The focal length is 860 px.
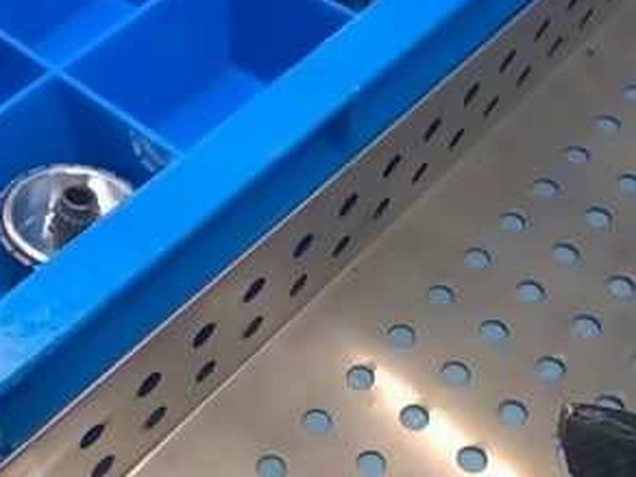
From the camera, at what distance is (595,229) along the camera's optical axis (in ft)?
0.805

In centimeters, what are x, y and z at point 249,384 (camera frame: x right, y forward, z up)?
(-1.7, 20.7, -3.5)

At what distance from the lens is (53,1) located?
0.837 ft

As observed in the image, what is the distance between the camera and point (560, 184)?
25.4cm

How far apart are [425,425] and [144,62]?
0.115 meters

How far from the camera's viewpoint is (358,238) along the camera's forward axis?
0.733ft

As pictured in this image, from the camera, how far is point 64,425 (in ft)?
0.499

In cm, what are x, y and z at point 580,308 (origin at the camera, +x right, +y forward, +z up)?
(6.5, 22.9, -1.8)

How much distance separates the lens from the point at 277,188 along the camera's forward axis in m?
0.173

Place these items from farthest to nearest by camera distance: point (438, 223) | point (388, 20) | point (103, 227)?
point (438, 223) > point (388, 20) > point (103, 227)

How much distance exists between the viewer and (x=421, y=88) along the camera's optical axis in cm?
20.2

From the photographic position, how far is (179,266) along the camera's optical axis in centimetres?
15.9

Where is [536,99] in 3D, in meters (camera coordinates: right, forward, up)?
(0.063, 0.272, 0.040)

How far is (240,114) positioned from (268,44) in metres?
0.077

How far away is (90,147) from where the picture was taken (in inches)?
8.34

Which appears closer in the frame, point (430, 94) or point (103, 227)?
point (103, 227)

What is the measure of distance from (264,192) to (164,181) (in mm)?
21

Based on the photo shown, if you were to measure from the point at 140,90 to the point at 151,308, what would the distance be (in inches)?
3.50

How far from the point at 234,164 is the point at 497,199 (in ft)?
0.353

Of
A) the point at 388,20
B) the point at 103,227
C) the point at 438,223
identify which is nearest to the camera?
the point at 103,227

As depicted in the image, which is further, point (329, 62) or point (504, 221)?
point (504, 221)

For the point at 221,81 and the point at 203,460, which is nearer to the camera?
the point at 203,460

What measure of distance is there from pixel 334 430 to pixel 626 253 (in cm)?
9.5
